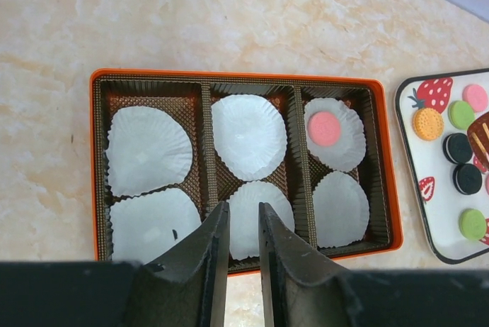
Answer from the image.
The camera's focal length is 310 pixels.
* **gap fingertips the orange cookie near (429,124):** 15.7 inches.
* **the tray near (179,92) lateral side vs the fingertips:** Left.
* **required lateral move for the pink cookie near (323,124):** Right.
* **forward distance from fingertips along the approach axis to the tray near (179,92):** 7.8 inches.
* **TCP to the pink cookie near (323,124) along tool axis:** 8.4 inches.
